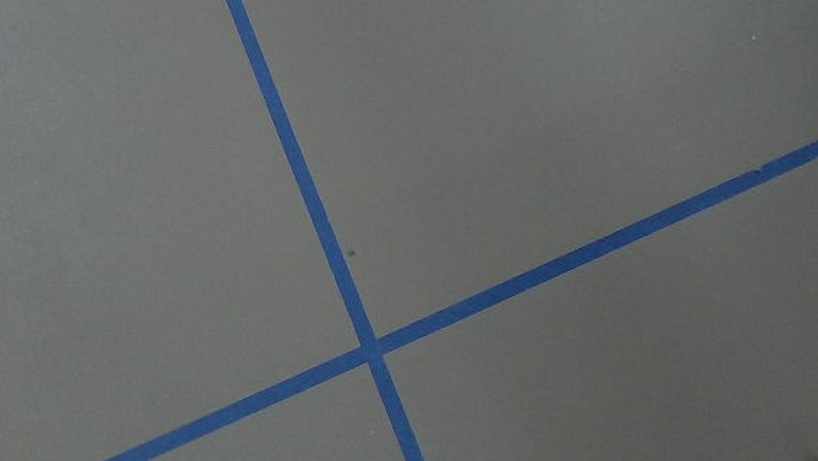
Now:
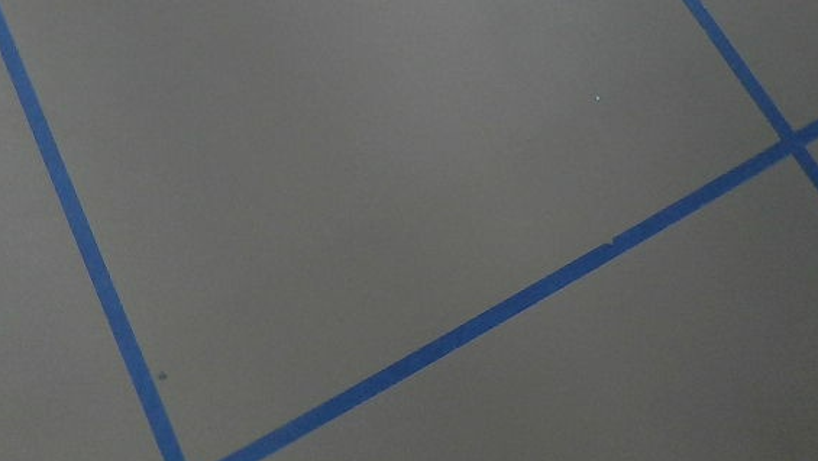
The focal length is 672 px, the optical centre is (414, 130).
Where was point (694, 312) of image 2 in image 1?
out of view
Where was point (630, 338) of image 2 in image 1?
[775, 256]
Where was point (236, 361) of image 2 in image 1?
[416, 244]
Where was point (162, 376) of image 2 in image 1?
[351, 253]
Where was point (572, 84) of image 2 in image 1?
[731, 24]
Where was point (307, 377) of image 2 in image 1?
[478, 263]
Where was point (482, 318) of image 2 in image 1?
[638, 226]
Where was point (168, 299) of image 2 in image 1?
[357, 186]
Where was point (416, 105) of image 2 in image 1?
[584, 32]
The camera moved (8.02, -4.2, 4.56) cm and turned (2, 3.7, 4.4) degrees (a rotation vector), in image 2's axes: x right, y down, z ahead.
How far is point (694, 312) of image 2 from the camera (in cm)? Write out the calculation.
In image 1: out of view, so can't triangulate
Depth by eye ≈ 38.9 cm
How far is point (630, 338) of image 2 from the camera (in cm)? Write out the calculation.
In image 1: (775, 256)
Lens distortion: small
With the camera's turn undone = (775, 256) rotated by (-2, -3.7, -4.4) degrees = (732, 250)
Parallax in x = 732 - 630 = 102 px
Pixels from centre = 732 - 414 = 318 px
Depth = (focal length * move right - pixels from centre * move ahead) / parallax = (672 * 8.02 - 318 * 4.56) / 102 = (5389.44 - 1450.08) / 102 = 3939.36 / 102 = 38.6 cm
